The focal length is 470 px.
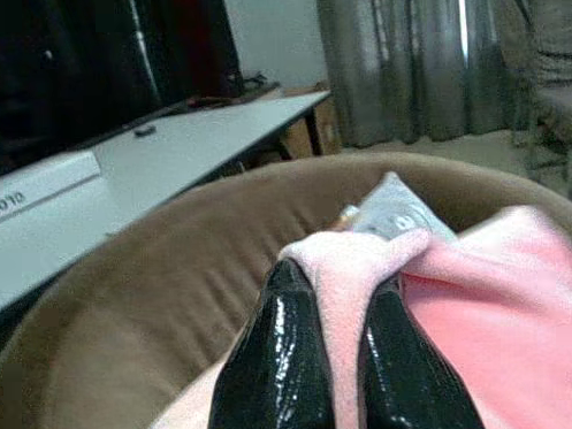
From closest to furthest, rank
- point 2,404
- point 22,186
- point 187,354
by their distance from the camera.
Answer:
1. point 2,404
2. point 187,354
3. point 22,186

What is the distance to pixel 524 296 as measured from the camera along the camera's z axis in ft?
0.38

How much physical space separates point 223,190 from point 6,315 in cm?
35.0

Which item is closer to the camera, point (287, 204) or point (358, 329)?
point (358, 329)

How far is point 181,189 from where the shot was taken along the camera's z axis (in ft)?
2.84

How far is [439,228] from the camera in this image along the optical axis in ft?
2.17

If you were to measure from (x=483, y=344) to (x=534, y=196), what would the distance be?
2.270 feet

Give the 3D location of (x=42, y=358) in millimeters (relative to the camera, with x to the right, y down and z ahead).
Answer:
(-265, 156, 501)

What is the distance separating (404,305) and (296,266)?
0.063 feet

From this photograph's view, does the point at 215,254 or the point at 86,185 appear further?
the point at 86,185

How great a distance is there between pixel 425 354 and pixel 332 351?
0.01 meters

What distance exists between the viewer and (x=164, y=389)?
547mm

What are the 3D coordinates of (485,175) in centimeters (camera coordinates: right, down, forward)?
(31.7, -6.2, 75.9)

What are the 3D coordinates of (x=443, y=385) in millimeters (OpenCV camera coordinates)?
(21, 23, 63)

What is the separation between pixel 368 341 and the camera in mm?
67

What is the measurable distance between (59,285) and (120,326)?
103mm

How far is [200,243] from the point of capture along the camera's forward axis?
2.222 feet

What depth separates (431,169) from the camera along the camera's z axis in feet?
2.58

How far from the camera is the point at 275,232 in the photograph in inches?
28.68

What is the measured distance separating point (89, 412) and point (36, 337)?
12.1 cm

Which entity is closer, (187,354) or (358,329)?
(358,329)

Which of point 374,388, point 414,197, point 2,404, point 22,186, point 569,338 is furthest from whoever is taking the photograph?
point 22,186

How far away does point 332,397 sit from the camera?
6.2 centimetres
